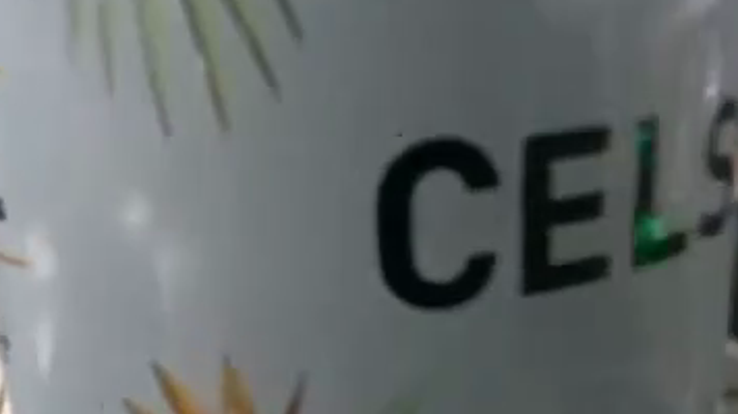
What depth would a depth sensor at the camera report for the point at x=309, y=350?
4.5 centimeters
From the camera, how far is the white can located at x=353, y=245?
4.5 centimeters
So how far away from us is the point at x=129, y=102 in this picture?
4.3 centimeters
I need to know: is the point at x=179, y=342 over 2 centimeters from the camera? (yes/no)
yes
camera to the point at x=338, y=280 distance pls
4.5 centimeters
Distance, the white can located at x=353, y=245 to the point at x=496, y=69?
1.4 centimeters
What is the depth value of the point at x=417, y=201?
4.5 centimeters
